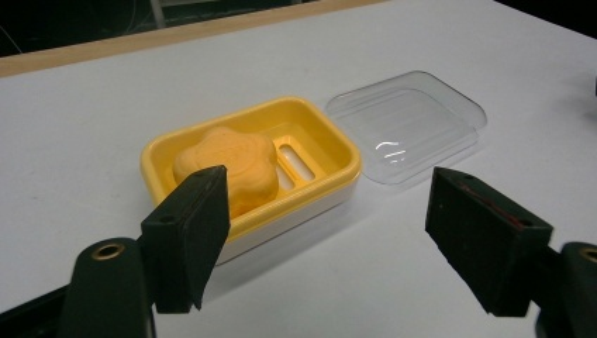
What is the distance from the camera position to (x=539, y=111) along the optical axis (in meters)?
0.313

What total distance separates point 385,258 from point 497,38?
404 mm

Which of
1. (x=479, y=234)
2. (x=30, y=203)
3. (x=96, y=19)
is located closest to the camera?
(x=479, y=234)

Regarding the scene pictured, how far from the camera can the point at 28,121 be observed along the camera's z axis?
259mm

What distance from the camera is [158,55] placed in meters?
0.341

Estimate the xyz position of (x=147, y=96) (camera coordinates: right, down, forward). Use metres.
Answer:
(-0.145, -0.070, 0.292)

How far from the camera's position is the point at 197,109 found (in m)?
0.284

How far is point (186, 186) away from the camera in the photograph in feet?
0.274

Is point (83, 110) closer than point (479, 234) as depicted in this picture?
No

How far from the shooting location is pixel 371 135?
27.2 centimetres

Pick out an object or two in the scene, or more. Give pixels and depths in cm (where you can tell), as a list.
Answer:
- yellow soap dish (161, 151): 20.3 cm
- orange flower-shaped soap (227, 164)

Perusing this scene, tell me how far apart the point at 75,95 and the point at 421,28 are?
431 millimetres

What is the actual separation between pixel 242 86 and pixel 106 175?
15.0 centimetres

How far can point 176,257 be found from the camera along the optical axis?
0.066 metres

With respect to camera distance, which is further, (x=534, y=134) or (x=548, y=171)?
(x=534, y=134)

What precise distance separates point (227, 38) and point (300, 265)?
0.304m

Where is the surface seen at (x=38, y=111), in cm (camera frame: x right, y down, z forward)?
(-23.1, -5.1, 26.9)

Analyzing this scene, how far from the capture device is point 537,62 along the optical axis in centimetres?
38.5
